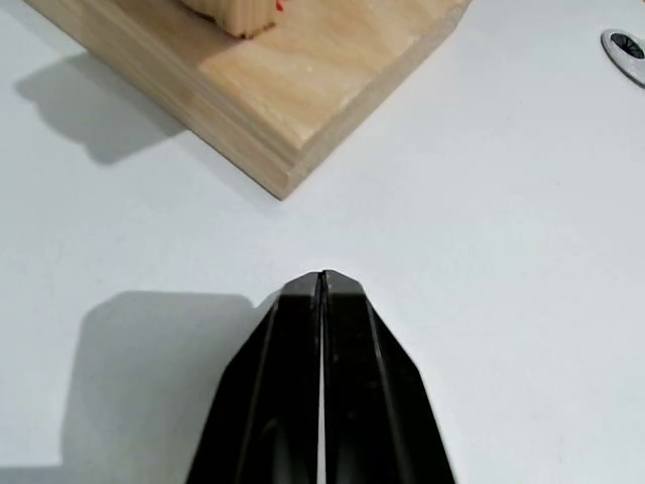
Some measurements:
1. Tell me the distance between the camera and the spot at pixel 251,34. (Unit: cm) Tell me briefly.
9.7 centimetres, roughly.
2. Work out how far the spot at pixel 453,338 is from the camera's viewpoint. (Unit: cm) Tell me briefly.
Somewhere near 10.2 centimetres.
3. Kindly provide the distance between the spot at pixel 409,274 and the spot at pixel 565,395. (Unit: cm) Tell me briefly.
It's about 6.7 centimetres.
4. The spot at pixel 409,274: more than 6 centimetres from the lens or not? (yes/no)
Yes
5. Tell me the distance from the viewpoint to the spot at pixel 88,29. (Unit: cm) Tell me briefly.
Close to 10.5 centimetres.
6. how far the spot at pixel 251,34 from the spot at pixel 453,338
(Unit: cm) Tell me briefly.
Straight line: 11.8 centimetres.
